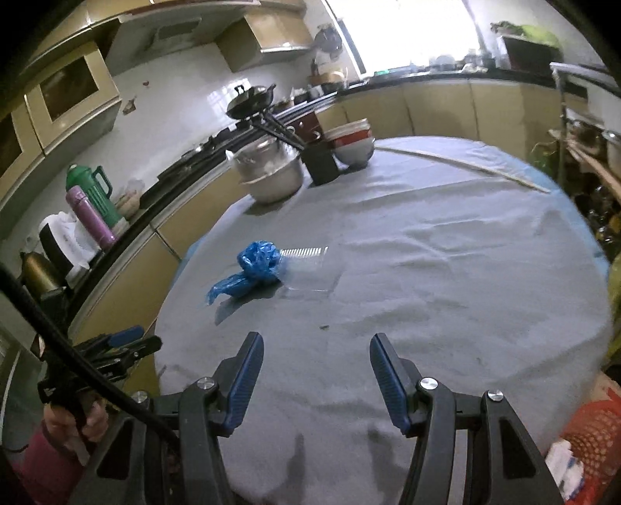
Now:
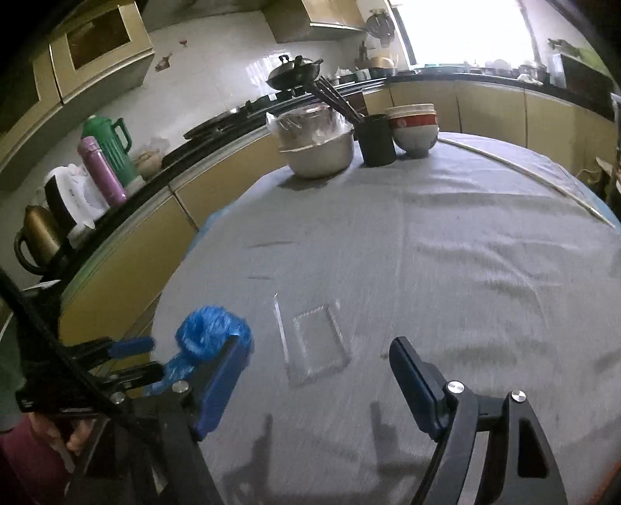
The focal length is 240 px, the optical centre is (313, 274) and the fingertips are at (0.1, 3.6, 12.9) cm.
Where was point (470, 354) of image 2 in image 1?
[388, 317]
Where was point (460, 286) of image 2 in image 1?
[380, 269]
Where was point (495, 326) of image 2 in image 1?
[409, 293]
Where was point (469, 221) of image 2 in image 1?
[393, 217]
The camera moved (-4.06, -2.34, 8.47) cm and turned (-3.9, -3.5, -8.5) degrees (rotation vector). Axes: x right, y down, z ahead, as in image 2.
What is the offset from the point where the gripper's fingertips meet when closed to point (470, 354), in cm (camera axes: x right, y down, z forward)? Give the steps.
Same point in image 1: (388, 317)
Lens distortion: too large to triangulate
Depth: about 15.6 cm
Right of the camera: about 12.8 cm
Down from the camera: about 6.5 cm
Offset = (right, down, depth) - fingertips = (12.8, 6.5, 15.6) - (0.1, 3.6, 12.9) = (12.7, 2.9, 2.7) cm
Between the fingers? no
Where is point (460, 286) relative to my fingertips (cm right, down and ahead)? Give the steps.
Same point in image 1: (380, 269)
Lens distortion: too large to triangulate
Depth: about 20.3 cm
Right of the camera: about 14.5 cm
Down from the camera: about 1.2 cm
Offset = (right, down, depth) - fingertips = (14.5, 1.2, 20.3) - (0.1, 3.6, 12.9) = (14.4, -2.4, 7.4) cm
Between the fingers? no
